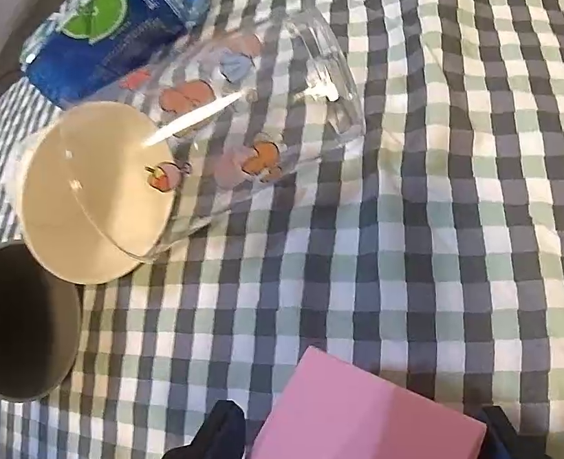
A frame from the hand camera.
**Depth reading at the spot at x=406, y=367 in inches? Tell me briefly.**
5.1 inches.

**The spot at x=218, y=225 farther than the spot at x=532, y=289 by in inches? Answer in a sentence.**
The spot at x=218, y=225 is farther by 2.3 inches.

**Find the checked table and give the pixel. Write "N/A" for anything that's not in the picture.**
x=532, y=195

